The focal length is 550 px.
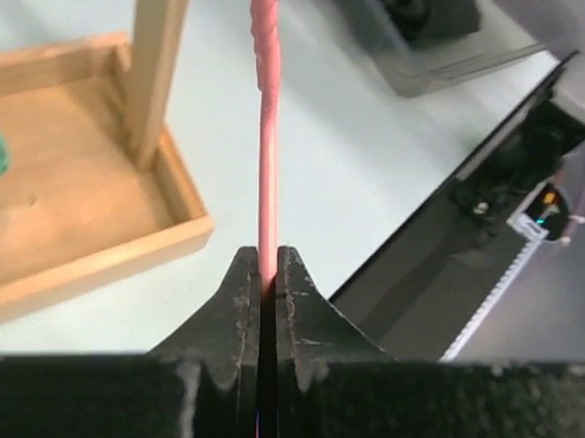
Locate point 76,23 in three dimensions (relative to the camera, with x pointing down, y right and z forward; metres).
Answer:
(-0.223, -0.247, 0.604)

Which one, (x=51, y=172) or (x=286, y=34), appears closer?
(x=51, y=172)

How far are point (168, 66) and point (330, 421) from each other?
1.321 ft

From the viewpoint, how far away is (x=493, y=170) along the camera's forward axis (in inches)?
27.15

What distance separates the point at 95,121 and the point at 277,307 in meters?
0.514

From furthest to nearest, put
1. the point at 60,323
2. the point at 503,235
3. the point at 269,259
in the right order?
the point at 503,235 > the point at 60,323 > the point at 269,259

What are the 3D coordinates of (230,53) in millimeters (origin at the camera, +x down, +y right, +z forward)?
(-202, -76, 656)

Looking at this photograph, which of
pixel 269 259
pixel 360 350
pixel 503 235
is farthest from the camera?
pixel 503 235

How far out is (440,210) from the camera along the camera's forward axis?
0.660 m

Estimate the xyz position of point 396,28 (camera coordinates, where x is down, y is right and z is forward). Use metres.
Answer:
(-0.226, 0.124, 0.642)

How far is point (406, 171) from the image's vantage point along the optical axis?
67.1 centimetres

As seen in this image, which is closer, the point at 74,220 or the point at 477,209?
the point at 74,220

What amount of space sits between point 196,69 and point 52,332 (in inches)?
13.07

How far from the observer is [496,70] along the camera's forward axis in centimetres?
75.2

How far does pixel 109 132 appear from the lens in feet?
1.834

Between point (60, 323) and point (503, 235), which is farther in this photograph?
point (503, 235)

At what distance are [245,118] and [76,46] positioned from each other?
196 mm

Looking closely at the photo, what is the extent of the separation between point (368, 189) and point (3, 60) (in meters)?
0.407

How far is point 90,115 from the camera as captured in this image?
1.835 feet

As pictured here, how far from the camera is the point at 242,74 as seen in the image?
65.0 cm

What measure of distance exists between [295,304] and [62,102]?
0.532 meters

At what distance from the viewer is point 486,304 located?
628 mm

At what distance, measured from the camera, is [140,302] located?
50.8 cm
